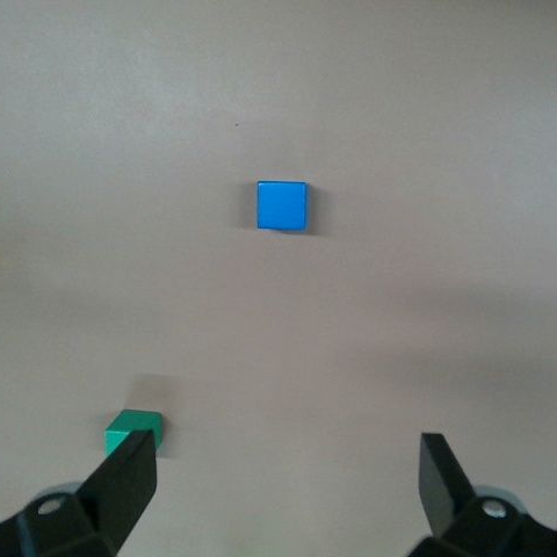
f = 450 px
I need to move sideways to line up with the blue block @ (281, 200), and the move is 1.1 inches left.
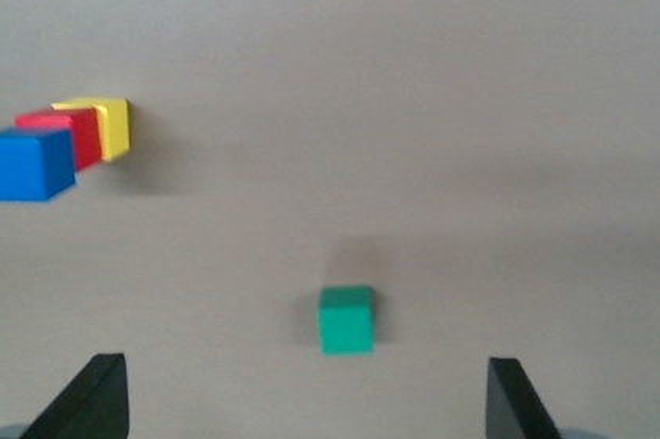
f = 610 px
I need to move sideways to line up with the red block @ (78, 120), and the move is 8.4 inches left.
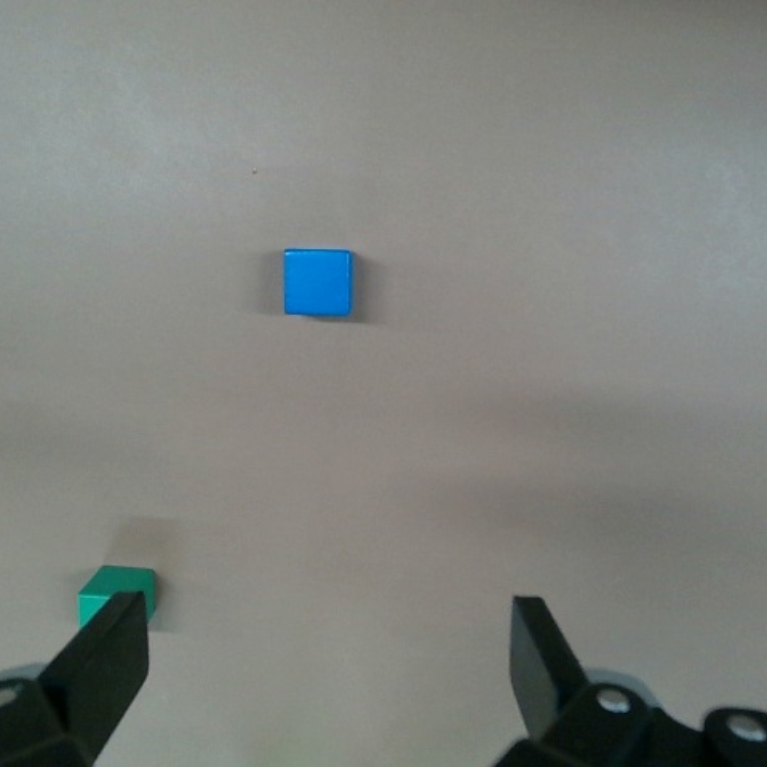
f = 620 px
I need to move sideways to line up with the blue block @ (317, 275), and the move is 1.2 inches left.
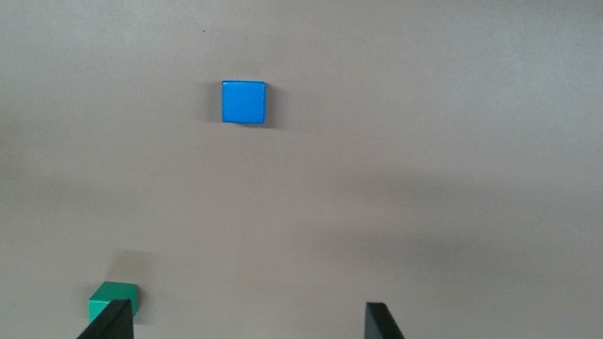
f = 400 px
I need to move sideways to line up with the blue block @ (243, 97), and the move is 1.1 inches left.
